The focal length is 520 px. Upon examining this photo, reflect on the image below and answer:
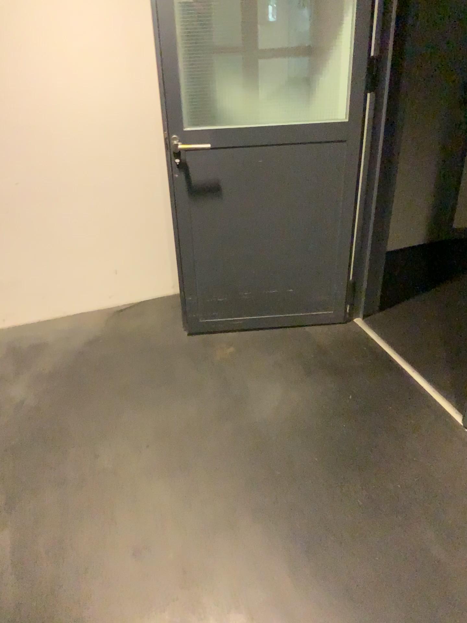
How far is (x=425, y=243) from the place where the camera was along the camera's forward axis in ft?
11.8

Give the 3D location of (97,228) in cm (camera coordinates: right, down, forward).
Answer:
(-74, -42, 284)

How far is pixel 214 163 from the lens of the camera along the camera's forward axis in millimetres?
2309

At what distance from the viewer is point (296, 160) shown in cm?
233

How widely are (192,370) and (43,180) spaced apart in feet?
4.01

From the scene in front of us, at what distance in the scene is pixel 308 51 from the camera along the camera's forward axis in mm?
2127

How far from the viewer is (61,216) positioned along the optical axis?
2744mm

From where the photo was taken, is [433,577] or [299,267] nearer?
[433,577]

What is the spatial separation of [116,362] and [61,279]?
66cm

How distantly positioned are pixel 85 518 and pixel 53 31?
2.07 metres

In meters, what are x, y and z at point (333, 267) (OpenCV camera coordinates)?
(0.51, -0.19, 2.64)

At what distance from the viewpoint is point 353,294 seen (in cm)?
278

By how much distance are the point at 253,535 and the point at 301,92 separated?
1.75 m

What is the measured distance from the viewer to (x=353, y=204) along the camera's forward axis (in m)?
2.46

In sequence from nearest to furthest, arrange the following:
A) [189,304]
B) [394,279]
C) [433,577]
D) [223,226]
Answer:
[433,577] → [223,226] → [189,304] → [394,279]

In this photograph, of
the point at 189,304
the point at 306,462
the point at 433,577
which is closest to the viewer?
the point at 433,577

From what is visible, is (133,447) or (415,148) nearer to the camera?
(133,447)

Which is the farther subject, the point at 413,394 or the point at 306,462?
the point at 413,394

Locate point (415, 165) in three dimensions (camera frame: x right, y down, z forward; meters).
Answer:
(1.18, -0.90, 3.34)

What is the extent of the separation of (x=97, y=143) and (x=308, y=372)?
1.56m

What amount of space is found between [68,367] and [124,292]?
0.65 m

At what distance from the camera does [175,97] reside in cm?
218

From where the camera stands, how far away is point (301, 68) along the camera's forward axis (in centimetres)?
216
